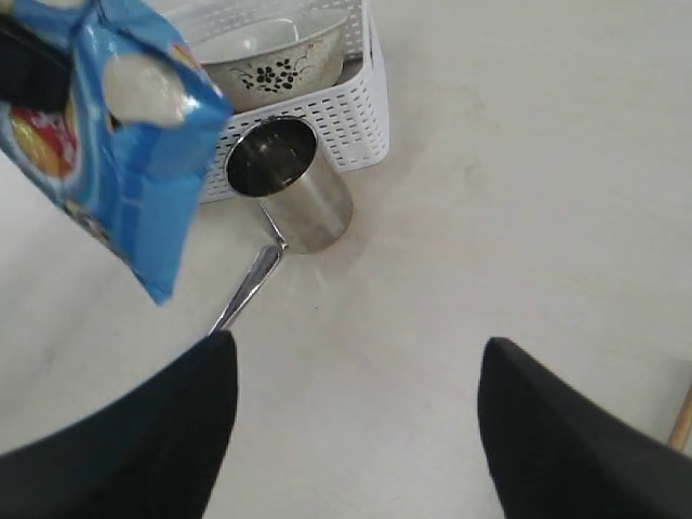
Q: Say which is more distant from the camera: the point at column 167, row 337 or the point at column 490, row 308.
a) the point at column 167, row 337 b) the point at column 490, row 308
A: a
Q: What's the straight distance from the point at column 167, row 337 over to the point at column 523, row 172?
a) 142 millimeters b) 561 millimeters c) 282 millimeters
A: c
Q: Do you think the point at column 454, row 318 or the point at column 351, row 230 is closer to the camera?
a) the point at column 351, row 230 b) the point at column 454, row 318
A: b
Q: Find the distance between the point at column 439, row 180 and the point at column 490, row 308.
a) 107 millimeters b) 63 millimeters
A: a
